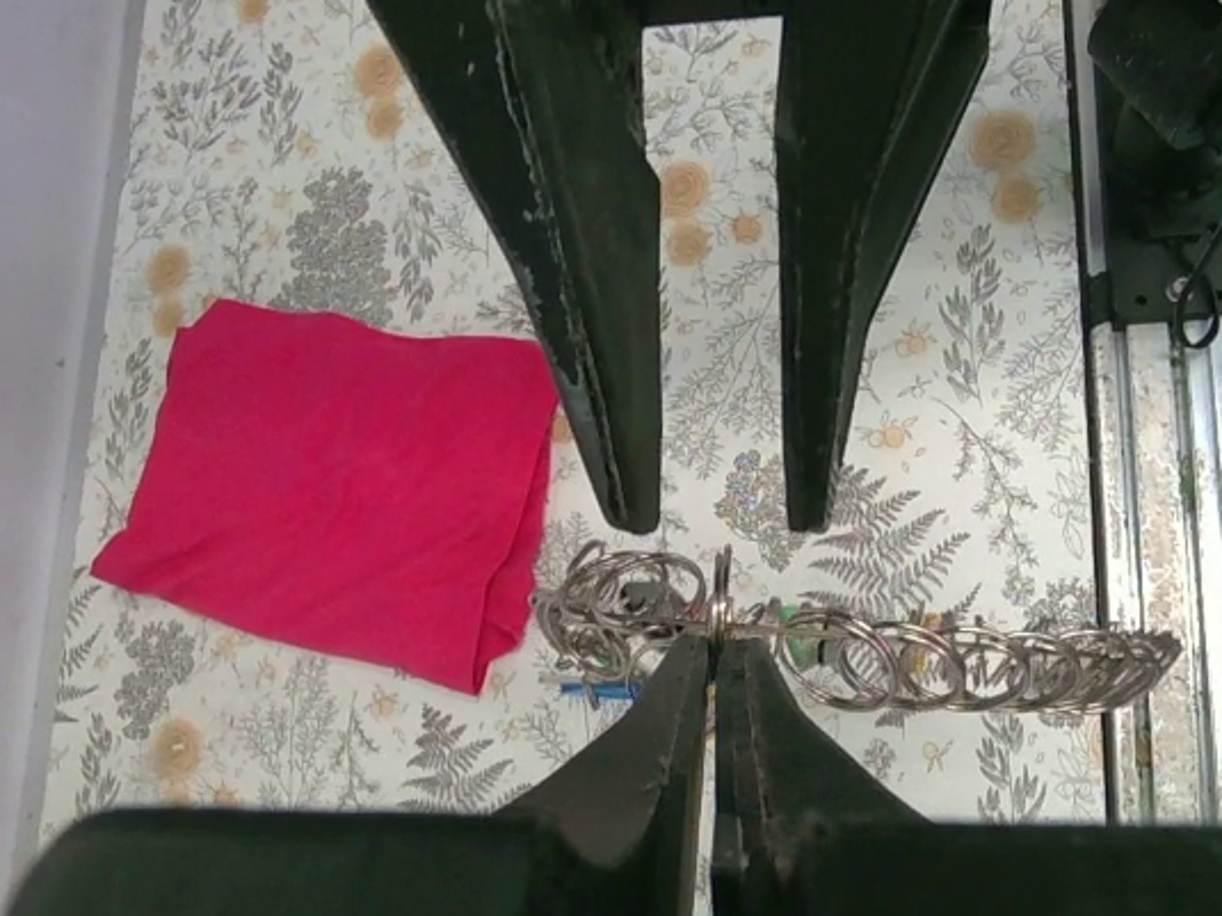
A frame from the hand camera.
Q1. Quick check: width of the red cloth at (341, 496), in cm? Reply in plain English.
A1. The span of the red cloth at (341, 496) from edge to edge is 21.6cm.

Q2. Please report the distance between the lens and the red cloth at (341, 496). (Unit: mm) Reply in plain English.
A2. The red cloth at (341, 496) sits 580mm from the camera.

